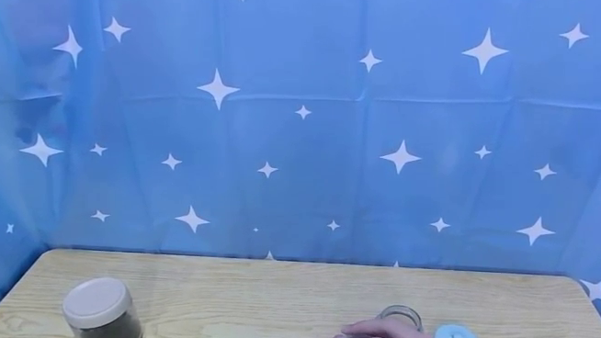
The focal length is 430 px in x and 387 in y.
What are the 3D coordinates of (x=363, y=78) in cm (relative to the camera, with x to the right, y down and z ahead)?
(9.1, -14.4, 62.4)

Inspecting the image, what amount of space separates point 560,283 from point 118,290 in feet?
2.412

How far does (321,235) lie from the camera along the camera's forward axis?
0.769m

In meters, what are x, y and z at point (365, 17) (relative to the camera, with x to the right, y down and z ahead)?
(0.086, -0.222, 0.581)

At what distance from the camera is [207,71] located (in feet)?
2.040

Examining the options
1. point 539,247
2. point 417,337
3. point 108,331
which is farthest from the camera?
point 539,247

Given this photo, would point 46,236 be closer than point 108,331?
No

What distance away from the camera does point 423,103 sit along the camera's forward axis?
63.9cm

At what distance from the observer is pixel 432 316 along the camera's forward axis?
26.87 inches

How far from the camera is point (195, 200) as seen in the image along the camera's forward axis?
2.485 feet

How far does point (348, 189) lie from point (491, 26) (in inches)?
13.15

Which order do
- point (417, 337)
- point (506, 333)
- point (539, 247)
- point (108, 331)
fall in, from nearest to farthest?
1. point (417, 337)
2. point (108, 331)
3. point (506, 333)
4. point (539, 247)

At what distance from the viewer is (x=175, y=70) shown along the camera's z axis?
617 mm

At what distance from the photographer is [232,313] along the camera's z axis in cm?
69.2

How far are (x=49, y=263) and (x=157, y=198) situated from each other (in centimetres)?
25.2

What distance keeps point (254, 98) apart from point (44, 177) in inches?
15.62

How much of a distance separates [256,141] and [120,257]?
376 millimetres

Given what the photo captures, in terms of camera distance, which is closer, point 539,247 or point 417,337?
point 417,337

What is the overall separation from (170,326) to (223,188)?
0.256 metres

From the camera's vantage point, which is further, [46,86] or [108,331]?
[46,86]

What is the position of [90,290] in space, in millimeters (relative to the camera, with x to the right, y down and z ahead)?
(-285, 184, 594)

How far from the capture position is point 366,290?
0.744 metres

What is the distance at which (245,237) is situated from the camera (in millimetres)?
786
